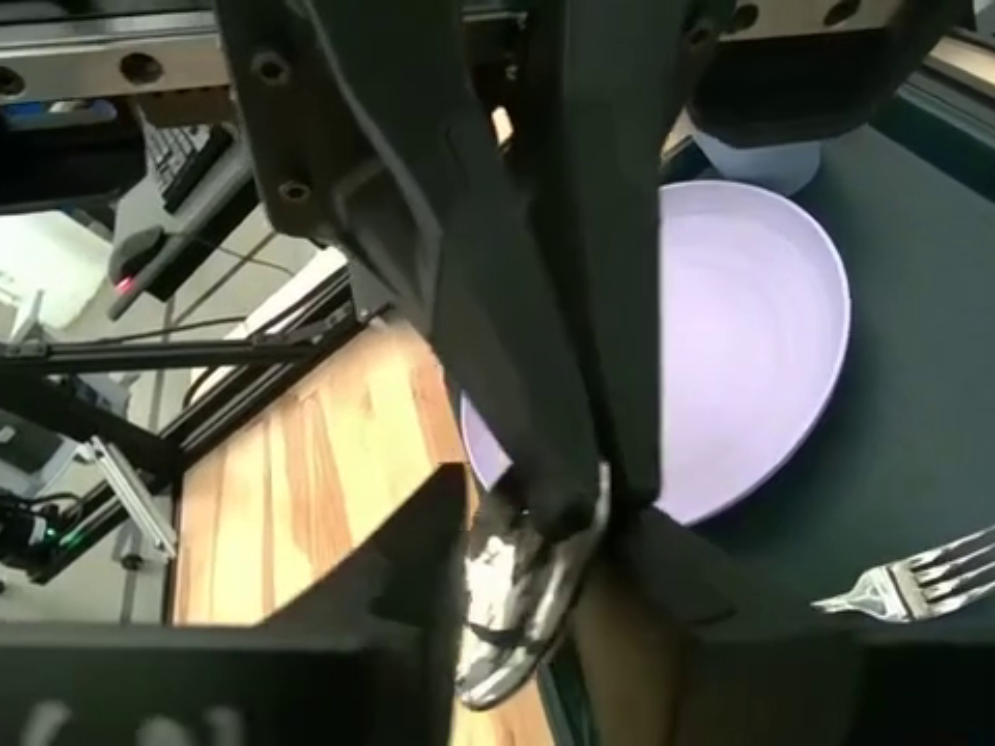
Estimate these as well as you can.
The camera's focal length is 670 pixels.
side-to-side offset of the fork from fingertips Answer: Close to 194 mm right.
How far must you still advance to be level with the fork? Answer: 144 mm ahead.
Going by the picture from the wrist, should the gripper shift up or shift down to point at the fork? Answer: Move the hand down.
